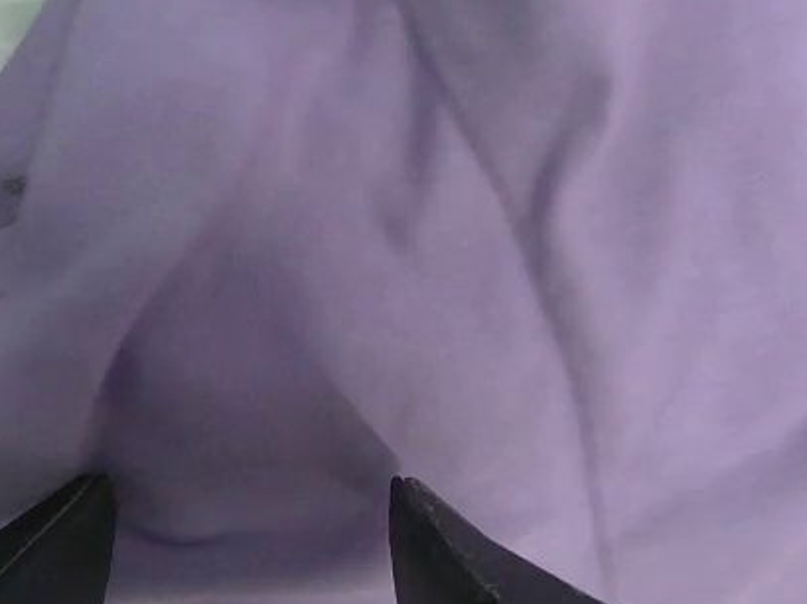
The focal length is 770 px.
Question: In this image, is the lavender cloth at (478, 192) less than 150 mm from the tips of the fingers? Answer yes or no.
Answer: Yes.

